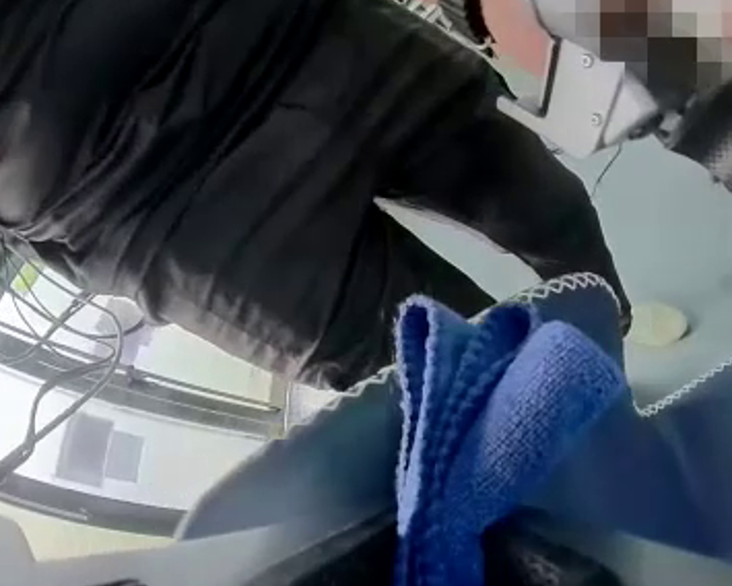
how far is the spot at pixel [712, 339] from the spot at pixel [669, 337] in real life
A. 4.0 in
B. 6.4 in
A.
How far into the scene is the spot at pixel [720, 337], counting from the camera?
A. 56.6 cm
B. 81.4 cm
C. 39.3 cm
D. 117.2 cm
C.
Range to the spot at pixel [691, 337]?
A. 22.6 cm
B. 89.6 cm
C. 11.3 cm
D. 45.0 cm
D.
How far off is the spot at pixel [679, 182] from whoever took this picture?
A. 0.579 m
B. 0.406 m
A.
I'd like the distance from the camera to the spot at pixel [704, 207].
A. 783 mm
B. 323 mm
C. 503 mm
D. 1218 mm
C.
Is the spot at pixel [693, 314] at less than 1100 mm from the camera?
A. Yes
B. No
A.
